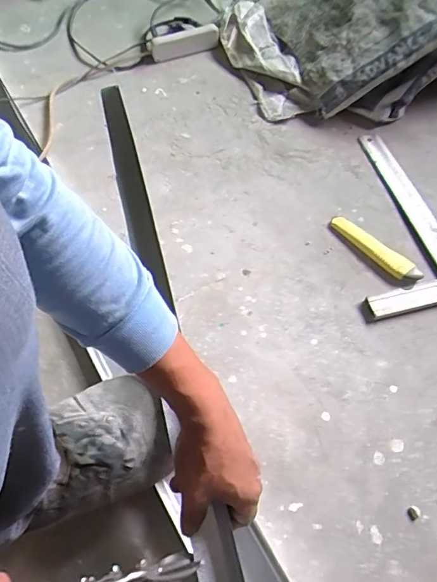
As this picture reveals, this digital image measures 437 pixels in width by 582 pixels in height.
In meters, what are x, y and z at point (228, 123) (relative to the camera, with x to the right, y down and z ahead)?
(0.020, -0.322, 0.816)

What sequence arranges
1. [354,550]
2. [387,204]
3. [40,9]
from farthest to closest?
[40,9]
[387,204]
[354,550]

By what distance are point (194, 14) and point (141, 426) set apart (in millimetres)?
1006

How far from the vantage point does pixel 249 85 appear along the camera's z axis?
0.871 meters

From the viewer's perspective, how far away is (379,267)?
632mm

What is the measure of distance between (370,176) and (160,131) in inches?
15.49

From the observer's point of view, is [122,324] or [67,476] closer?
[122,324]

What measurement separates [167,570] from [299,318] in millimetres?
346

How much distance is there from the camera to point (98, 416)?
0.462 m

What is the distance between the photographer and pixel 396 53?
74.4cm

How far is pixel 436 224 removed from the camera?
0.662 m

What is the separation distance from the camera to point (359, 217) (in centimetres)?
68.8

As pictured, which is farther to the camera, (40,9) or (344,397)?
(40,9)

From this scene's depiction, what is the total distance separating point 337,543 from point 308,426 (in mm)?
127

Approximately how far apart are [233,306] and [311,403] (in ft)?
0.563

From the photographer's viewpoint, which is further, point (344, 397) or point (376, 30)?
point (376, 30)

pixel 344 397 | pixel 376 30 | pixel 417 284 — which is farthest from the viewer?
pixel 376 30

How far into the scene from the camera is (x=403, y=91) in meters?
0.773

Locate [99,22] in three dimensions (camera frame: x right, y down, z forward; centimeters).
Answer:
(-28.0, -63.2, 99.7)

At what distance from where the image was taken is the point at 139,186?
0.569m

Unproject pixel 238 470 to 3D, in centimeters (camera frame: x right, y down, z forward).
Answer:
(1.7, 15.6, 36.8)

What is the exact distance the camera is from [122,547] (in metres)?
0.466

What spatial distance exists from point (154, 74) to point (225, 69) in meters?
0.150
